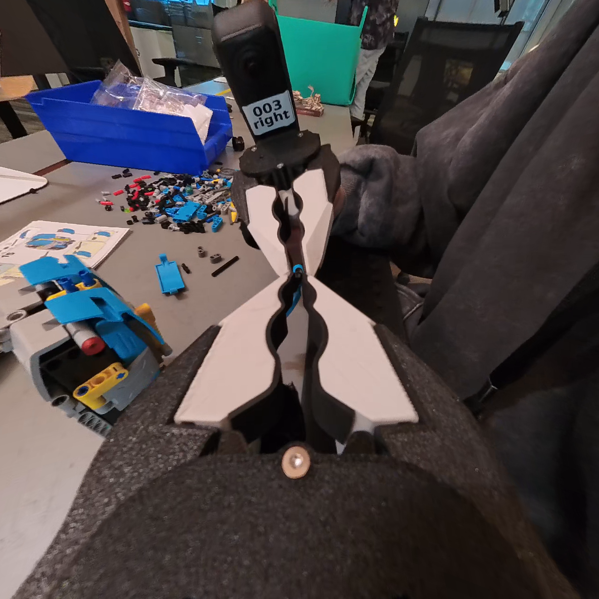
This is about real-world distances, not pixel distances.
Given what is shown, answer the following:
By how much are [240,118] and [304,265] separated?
36.83 inches

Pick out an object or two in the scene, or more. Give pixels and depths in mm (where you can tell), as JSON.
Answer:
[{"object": "small blue pin", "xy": [297, 269]}, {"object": "dark sleeve", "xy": [389, 197], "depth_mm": 322}, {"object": "grey table", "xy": [207, 311], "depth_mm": 273}, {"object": "flat blue plate", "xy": [170, 275], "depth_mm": 300}, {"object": "open instruction booklet", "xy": [65, 240], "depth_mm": 326}, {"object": "blue bin", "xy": [129, 139], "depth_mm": 455}]

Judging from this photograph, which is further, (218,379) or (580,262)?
(580,262)

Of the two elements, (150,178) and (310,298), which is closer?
(310,298)

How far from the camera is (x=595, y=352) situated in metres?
0.127

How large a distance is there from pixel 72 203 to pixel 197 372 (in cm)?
48.3

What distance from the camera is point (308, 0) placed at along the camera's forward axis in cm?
496.4

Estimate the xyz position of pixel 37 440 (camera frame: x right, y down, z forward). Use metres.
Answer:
(-0.186, 0.100, 0.178)

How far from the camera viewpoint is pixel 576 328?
0.137m

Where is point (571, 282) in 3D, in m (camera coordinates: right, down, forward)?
(0.148, -0.009, 0.137)

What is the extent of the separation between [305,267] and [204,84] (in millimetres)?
1530

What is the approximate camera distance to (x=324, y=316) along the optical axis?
0.100m

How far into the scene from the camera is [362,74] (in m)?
2.180

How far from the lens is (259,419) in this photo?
0.229 feet

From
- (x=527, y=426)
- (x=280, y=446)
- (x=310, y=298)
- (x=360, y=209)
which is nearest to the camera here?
(x=310, y=298)

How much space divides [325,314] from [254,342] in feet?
0.102

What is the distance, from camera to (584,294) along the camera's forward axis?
13.3cm

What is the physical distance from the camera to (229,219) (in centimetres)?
40.4
